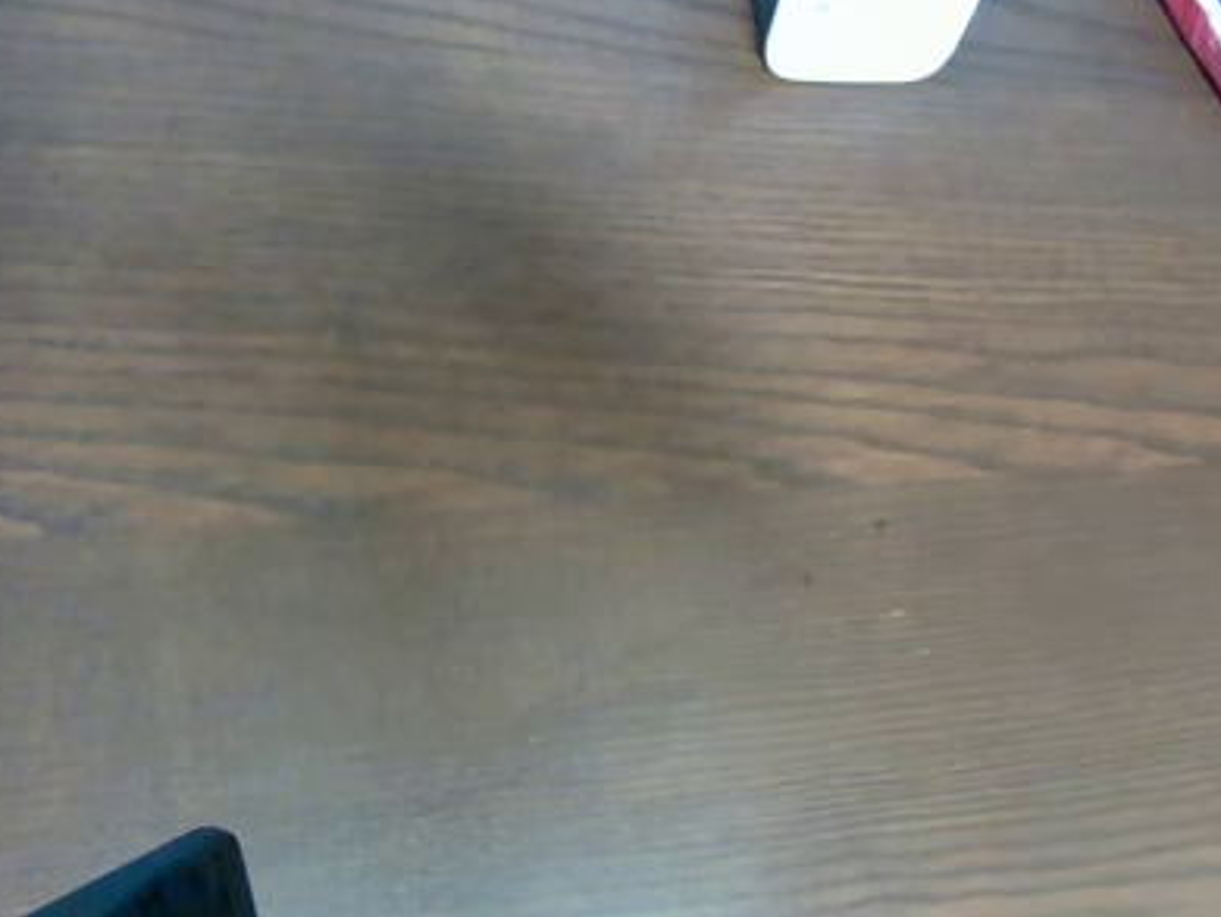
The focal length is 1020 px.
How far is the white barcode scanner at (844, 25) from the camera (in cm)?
44.1
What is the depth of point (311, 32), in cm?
39.2
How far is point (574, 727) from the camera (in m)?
0.35
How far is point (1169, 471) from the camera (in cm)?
44.8
